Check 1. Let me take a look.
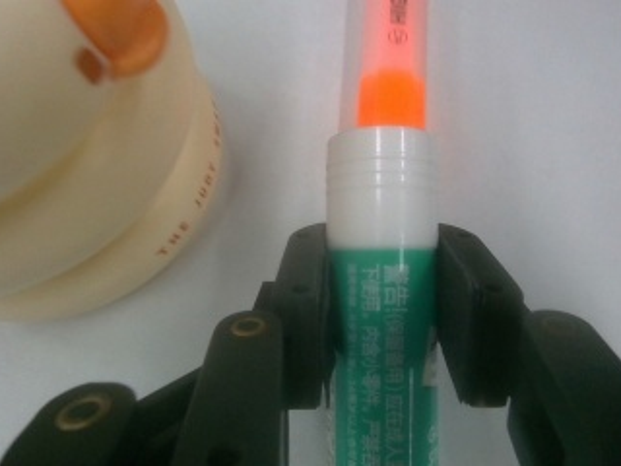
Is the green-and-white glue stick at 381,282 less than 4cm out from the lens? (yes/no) no
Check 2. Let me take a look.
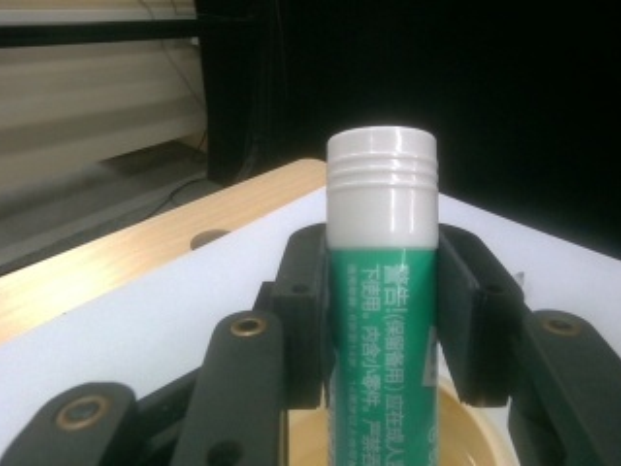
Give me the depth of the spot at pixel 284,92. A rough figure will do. 125cm
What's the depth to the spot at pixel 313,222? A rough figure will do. 44cm
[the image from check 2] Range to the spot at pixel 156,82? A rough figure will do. 147cm
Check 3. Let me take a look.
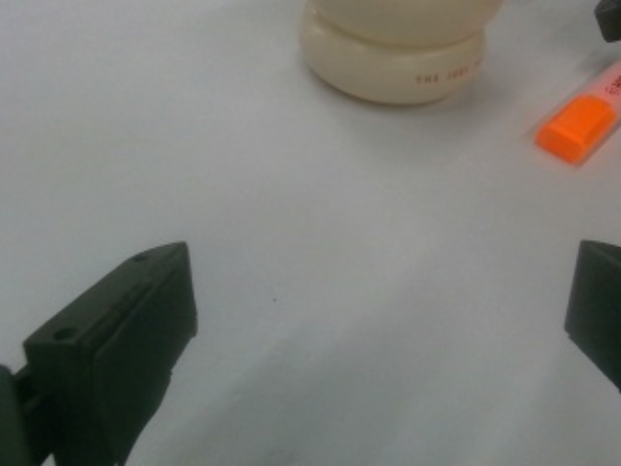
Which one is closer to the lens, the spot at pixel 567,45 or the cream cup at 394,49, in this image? the cream cup at 394,49
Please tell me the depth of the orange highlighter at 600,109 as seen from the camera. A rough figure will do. 20cm
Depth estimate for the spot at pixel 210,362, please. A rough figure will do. 14cm
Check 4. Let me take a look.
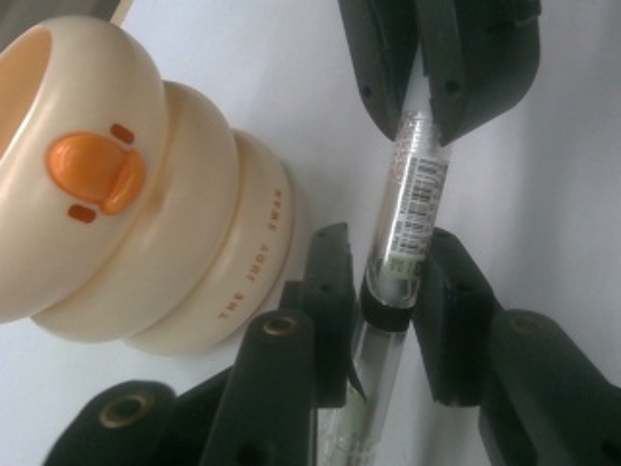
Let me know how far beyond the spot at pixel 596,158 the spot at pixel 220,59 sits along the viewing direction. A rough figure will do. 15cm
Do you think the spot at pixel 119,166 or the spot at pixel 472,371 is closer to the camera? the spot at pixel 472,371
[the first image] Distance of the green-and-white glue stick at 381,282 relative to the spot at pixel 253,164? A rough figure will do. 9cm
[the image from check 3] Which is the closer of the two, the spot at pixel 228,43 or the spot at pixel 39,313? the spot at pixel 39,313
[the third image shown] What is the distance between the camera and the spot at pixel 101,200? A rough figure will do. 17cm
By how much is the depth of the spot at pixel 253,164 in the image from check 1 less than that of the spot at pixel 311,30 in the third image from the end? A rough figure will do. 92cm
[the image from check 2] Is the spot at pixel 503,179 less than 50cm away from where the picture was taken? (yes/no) no
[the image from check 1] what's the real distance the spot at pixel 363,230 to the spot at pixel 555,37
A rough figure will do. 15cm
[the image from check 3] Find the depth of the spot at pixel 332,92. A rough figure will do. 23cm
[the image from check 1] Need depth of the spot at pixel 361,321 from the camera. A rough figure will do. 8cm
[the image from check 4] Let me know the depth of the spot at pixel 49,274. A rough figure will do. 11cm
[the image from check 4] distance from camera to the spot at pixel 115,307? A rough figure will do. 13cm
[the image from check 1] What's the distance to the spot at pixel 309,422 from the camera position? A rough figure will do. 12cm
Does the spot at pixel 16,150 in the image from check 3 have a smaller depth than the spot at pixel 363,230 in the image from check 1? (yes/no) no
